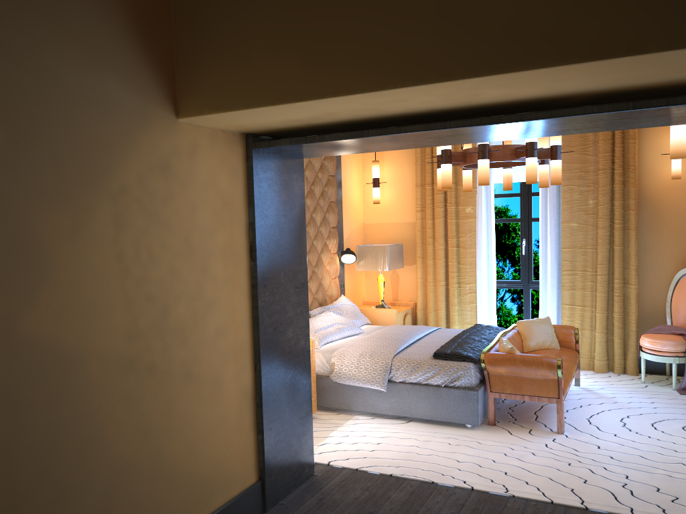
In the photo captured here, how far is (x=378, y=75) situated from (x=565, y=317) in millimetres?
4966

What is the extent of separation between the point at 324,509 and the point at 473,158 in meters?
2.93

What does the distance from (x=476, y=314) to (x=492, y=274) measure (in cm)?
50

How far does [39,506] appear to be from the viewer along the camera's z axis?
2.20m

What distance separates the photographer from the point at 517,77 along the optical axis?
7.28 ft

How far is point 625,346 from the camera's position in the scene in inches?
249

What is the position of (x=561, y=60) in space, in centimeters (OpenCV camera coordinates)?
(76, -73, 208)

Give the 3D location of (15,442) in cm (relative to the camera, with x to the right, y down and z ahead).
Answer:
(-117, 61, 211)

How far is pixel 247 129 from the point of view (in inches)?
126

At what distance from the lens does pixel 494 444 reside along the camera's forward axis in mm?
4426

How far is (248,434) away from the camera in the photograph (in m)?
3.38

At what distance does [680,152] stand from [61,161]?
10.1 feet

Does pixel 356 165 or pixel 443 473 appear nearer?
pixel 443 473

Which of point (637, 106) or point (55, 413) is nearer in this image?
point (55, 413)

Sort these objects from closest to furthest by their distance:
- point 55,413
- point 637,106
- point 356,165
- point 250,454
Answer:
point 55,413
point 637,106
point 250,454
point 356,165

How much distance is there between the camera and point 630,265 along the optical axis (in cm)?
621

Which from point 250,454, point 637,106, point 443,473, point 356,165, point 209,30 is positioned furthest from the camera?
point 356,165

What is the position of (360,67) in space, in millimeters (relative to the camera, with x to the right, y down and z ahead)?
(69, -823, 2414)

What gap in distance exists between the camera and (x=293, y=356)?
12.3 ft

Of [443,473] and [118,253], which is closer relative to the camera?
[118,253]

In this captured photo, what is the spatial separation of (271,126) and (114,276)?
45.8 inches

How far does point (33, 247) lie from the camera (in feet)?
7.13

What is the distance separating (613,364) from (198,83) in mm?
5404
